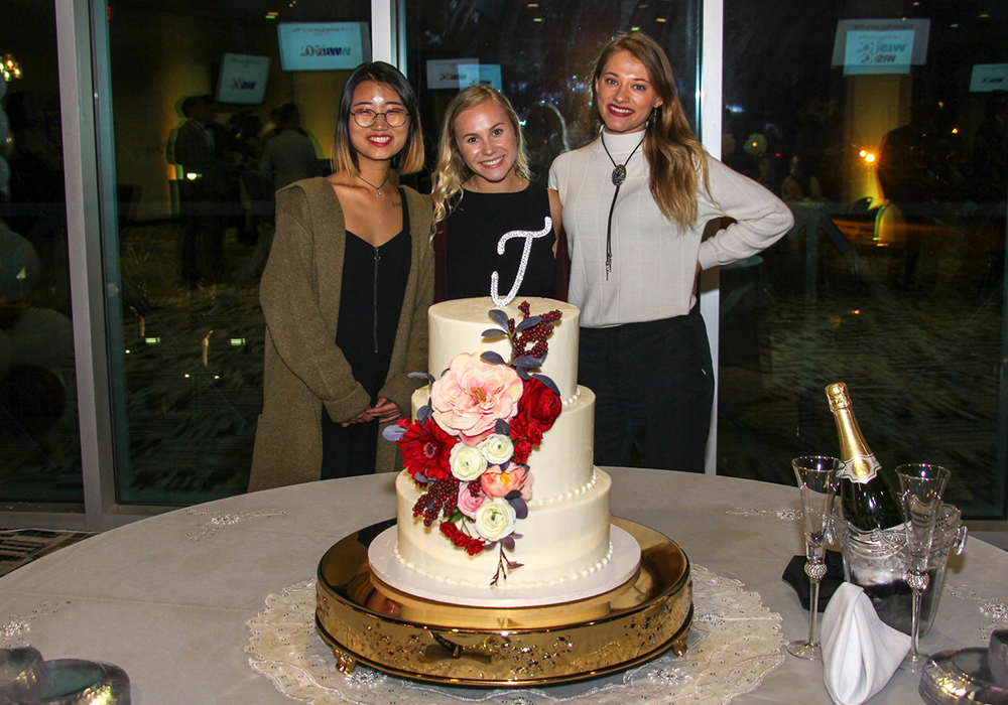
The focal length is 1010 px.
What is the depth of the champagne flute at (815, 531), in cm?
135.4
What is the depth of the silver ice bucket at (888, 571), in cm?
140.0
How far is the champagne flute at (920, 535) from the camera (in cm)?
132.1
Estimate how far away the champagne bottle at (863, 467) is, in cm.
162.0
